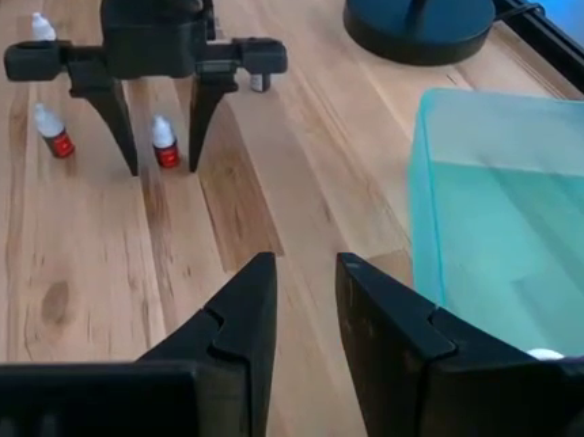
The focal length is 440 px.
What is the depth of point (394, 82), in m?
0.416
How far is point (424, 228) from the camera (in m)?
0.306
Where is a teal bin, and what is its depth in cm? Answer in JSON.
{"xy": [552, 181], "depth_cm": 34.6}
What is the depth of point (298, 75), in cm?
42.1
